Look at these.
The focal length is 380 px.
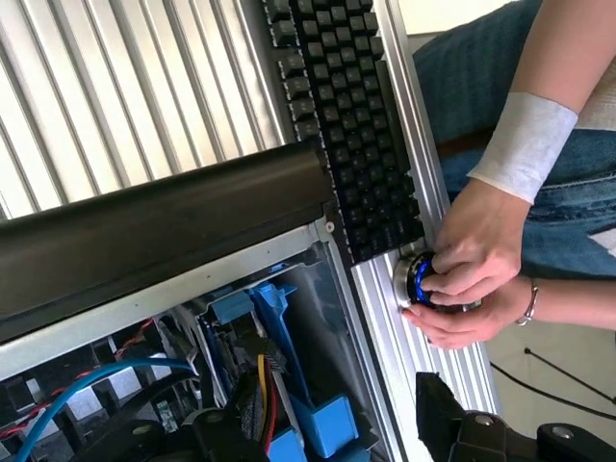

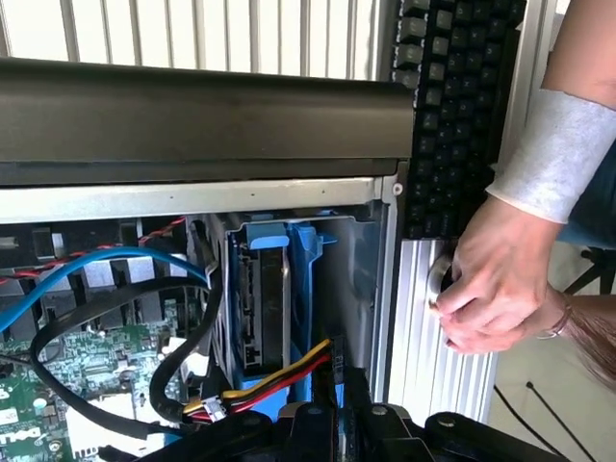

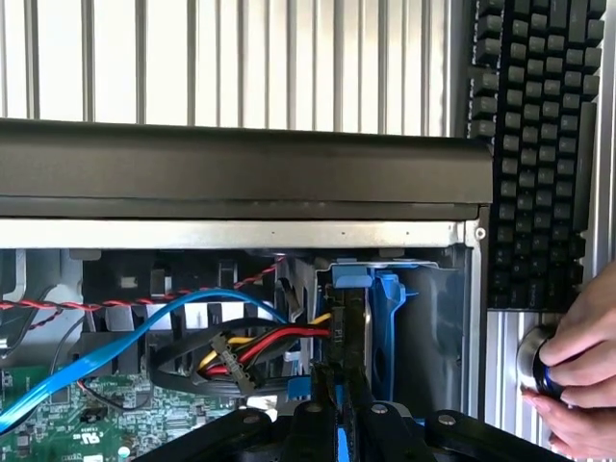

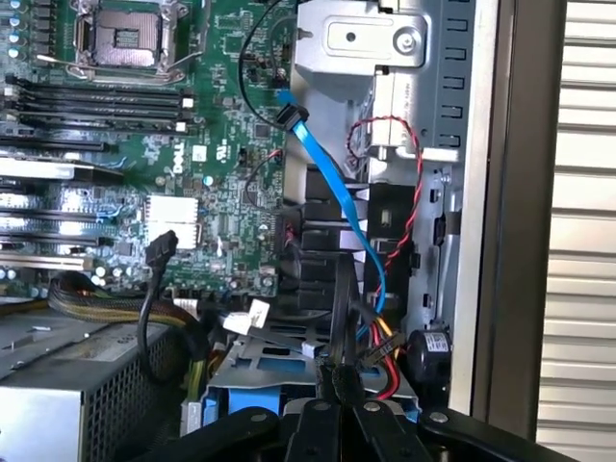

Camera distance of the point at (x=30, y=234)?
About 33.0 cm

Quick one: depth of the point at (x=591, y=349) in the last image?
About 35.7 cm

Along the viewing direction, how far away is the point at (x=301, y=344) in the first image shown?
About 23.4 cm

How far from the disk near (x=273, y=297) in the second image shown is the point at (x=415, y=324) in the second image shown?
About 28.1 cm

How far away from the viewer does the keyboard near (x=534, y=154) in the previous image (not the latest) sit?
About 32.1 cm

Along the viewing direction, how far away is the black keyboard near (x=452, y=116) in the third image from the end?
About 32.0 cm

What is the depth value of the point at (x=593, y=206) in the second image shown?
About 54.5 cm

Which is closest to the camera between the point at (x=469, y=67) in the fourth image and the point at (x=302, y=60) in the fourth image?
The point at (x=469, y=67) in the fourth image

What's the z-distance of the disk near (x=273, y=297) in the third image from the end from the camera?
About 17.3 cm

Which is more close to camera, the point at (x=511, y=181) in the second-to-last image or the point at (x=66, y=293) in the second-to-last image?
The point at (x=66, y=293) in the second-to-last image

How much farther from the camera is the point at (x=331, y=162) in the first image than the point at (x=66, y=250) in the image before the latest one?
15.2 cm

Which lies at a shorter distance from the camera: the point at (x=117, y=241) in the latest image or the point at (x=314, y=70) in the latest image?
The point at (x=314, y=70) in the latest image

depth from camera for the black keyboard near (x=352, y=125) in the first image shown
About 35.6 cm

